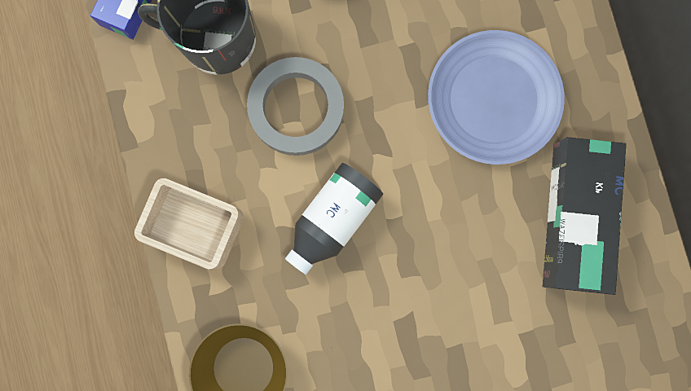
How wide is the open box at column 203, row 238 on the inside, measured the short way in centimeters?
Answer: Approximately 6.0 cm.
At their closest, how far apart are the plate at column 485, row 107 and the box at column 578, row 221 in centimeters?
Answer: Approximately 0.9 cm.
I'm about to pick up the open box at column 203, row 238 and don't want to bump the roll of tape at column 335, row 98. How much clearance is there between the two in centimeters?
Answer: Approximately 8.1 cm.
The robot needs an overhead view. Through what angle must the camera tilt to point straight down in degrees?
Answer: Approximately 5°.
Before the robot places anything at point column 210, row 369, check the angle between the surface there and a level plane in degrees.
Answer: Approximately 61°.
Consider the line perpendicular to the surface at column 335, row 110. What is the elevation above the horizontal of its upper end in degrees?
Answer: Approximately 90°.
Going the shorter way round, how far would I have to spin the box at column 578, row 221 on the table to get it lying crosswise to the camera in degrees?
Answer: Approximately 84°.
